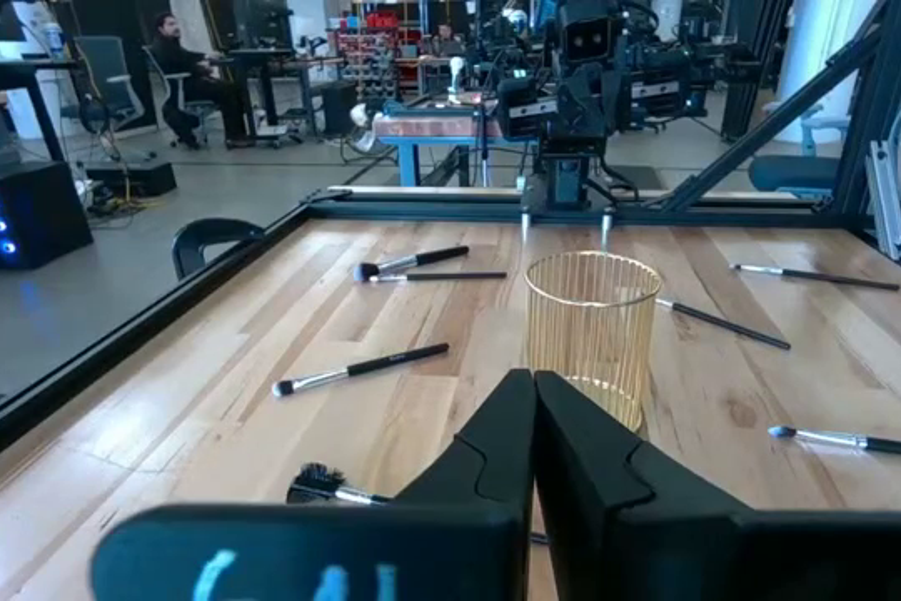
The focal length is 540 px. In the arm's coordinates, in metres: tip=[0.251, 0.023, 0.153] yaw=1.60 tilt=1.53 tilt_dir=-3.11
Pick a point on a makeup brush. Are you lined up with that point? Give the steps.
Makeup brush: at (856, 441)
Where the gripper would land if lowered vertically: below the image
Error right in the image ≈ 0.212 m
Error up in the image ≈ 0.180 m
Image right, in the arm's axes = (cos(yaw), sin(yaw)) = (cos(1.60), sin(1.60)) = (-0.029, 1.000)
Image up, in the arm's axes = (-sin(yaw), cos(yaw)) = (-1.000, -0.029)
Move = error right × image right + error up × image up = 0.212 × (-0.029, 1.000) + 0.180 × (-1.000, -0.029) = (-0.186, 0.207) m
Goal = tip + move = (0.251, 0.023) + (-0.186, 0.207) = (0.065, 0.230) m
Distance to move = √((-0.186)² + 0.207²) = 0.278 m
Lined up (within 0.02 m)? 0.278 ≥ 0.02, so no
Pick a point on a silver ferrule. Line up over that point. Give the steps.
Silver ferrule: at (322, 378)
Where the gripper would land if lowered vertically: below the image
Error right in the image ≈ -0.140 m
Error up in the image ≈ 0.257 m
Image right, in the arm's axes = (cos(yaw), sin(yaw)) = (cos(1.60), sin(1.60)) = (-0.029, 1.000)
Image up, in the arm's axes = (-sin(yaw), cos(yaw)) = (-1.000, -0.029)
Move = error right × image right + error up × image up = -0.140 × (-0.029, 1.000) + 0.257 × (-1.000, -0.029) = (-0.253, -0.147) m
Goal = tip + move = (0.251, 0.023) + (-0.253, -0.147) = (-0.002, -0.124) m
Distance to move = √((-0.253)² + (-0.147)²) = 0.293 m
Lined up before moving (within 0.02 m)? 0.293 ≥ 0.02, so no
